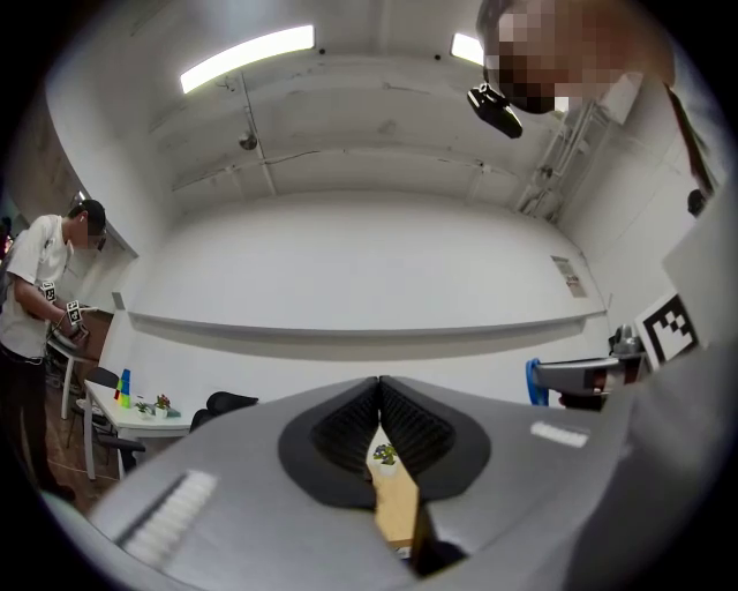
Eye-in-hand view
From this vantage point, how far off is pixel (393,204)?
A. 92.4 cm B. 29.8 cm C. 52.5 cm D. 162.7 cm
D. 162.7 cm
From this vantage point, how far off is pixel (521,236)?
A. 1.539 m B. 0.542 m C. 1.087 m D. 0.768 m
A. 1.539 m
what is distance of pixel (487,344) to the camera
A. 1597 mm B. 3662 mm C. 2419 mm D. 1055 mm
D. 1055 mm
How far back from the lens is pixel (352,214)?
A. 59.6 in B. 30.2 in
A. 59.6 in
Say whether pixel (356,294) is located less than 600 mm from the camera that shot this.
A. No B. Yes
A. No
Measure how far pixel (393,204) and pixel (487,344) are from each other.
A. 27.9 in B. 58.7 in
B. 58.7 in
